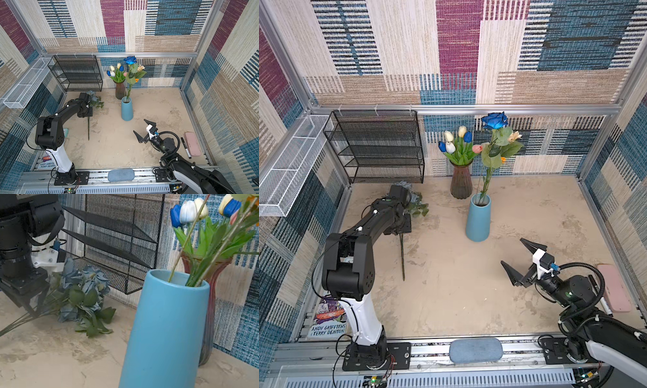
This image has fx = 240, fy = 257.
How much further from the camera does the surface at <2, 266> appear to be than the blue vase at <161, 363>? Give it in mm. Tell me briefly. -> The surface at <2, 266> is 130 mm farther back.
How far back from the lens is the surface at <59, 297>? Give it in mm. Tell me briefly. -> I'd say 578 mm.
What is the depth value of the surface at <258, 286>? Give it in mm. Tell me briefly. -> The surface at <258, 286> sits about 586 mm away.
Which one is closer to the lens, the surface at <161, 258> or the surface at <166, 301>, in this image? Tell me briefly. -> The surface at <166, 301>, by the look of it.
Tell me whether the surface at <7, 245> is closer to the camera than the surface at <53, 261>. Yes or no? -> yes
